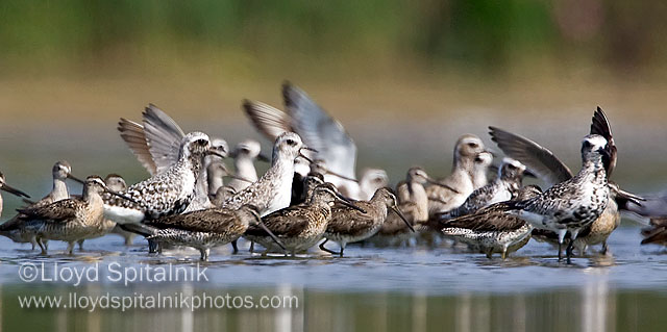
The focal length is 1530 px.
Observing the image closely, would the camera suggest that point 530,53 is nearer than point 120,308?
No

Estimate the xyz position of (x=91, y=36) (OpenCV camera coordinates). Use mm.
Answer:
(-4848, -2586, 30688)

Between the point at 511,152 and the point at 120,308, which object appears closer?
the point at 120,308

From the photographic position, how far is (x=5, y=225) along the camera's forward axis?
48.0 feet

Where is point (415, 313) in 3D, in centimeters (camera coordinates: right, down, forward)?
(57, 103, 1066)

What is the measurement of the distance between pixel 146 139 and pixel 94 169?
6.39 m

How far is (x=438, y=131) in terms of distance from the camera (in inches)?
1146

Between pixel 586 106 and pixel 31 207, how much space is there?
19.1 meters

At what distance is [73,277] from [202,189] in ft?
12.2

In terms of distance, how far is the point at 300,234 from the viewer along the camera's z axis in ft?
45.4

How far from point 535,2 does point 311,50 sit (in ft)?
15.5

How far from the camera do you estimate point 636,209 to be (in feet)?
52.5

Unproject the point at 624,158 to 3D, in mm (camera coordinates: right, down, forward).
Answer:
(4861, -122, 25594)

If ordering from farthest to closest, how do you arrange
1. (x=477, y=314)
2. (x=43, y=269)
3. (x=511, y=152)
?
(x=511, y=152) → (x=43, y=269) → (x=477, y=314)

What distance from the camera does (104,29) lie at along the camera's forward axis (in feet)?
101

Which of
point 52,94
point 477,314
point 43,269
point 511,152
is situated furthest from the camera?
point 52,94

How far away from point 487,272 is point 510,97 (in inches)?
755

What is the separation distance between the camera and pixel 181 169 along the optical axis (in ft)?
48.4

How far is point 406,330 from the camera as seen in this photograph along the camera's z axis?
33.0 feet

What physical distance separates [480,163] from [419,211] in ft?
6.74

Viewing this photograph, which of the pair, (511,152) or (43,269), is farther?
(511,152)

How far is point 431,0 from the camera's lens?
32.9m

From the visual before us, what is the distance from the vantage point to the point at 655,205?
16141 millimetres
